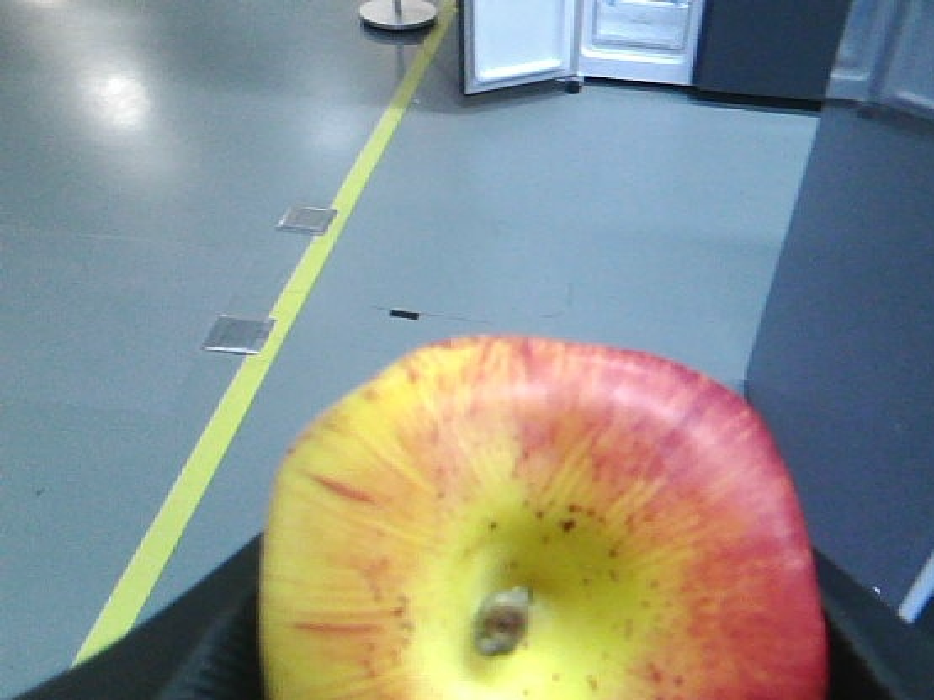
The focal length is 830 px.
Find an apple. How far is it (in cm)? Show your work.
Location: (541, 598)
Edges: (263, 572), (813, 572)
Size in pixels = 813 - 263 = 550 px
Physical size ≈ 6.0 cm
Depth = focal length · physical size / size in pixels = 830 · 6.0 / 550 = 9.1 cm
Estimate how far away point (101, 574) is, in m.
1.31
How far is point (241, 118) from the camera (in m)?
2.44
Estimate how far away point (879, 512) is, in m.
0.91
